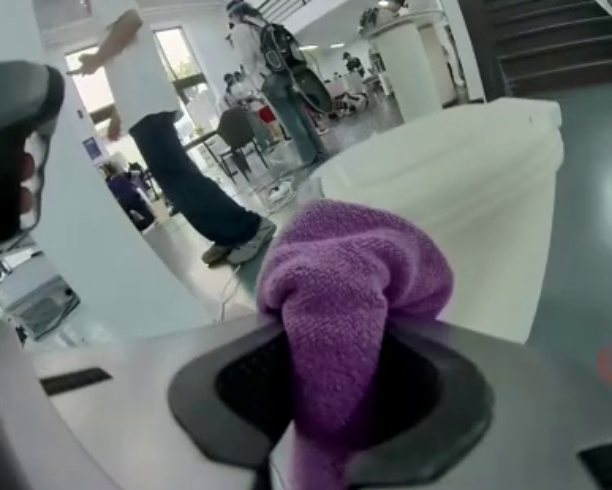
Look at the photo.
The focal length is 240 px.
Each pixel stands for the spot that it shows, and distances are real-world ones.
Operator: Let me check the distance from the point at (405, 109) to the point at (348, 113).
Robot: 2.56 meters
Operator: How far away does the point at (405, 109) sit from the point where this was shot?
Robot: 1.33 meters
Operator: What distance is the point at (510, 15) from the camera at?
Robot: 1.01 meters
